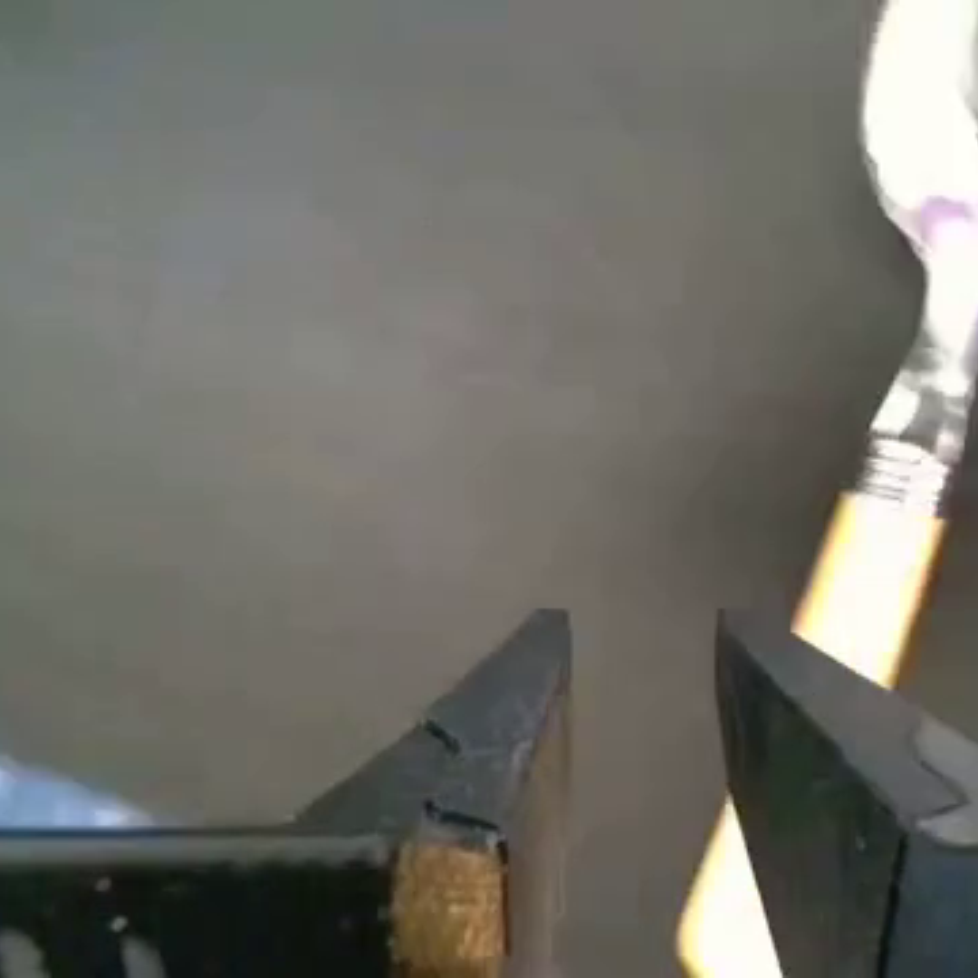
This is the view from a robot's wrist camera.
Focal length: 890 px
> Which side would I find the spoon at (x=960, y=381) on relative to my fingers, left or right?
right
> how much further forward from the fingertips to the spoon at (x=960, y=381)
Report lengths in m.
0.043 metres
